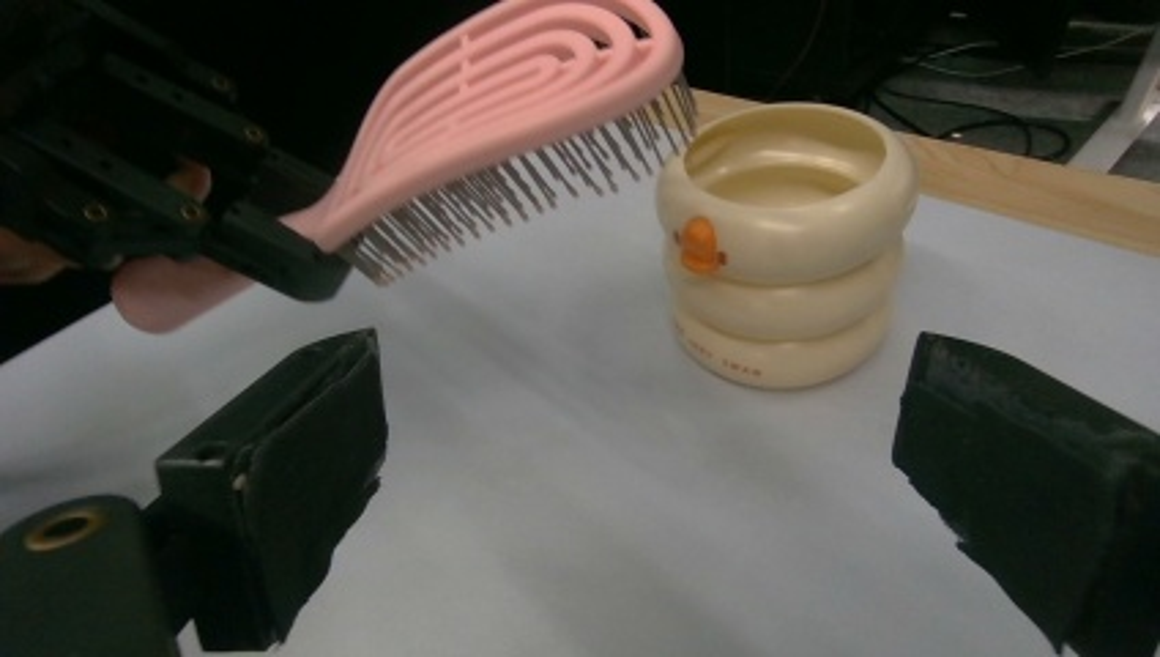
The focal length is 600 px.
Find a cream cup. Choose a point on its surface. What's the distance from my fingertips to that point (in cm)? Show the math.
Where the fingertips would meet: at (625, 362), depth ≈ 11.2 cm
Cream cup: at (783, 245), depth ≈ 21.5 cm
Forward = object depth - fingertip depth = 21.5 - 11.2 = 10.3 cm
Right of the fingertips ≈ 6.5 cm
Down from the fingertips ≈ -3.6 cm
Total distance = √(forward² + right² + down²) = √(10.3² + 6.5² + (-3.6)²) = 12.7 cm
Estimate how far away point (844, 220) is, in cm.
21.2
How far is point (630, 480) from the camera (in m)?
0.260
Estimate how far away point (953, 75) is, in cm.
161.8
